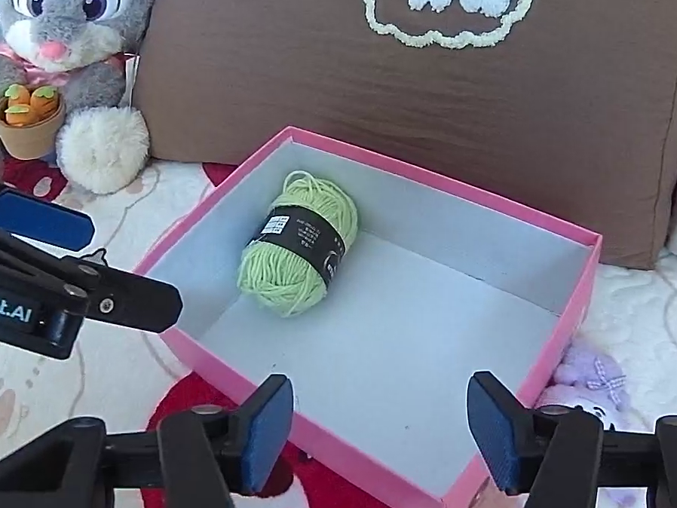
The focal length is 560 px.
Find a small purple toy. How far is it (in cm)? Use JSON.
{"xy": [591, 380], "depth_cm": 36.2}
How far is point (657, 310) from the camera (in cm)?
42.7
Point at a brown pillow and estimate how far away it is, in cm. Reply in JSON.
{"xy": [421, 2], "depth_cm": 41.0}
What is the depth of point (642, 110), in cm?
36.2
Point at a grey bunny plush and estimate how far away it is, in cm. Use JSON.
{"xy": [75, 16], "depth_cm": 51.8}
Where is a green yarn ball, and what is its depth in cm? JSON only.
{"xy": [301, 246], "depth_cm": 44.5}
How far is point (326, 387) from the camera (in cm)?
43.3
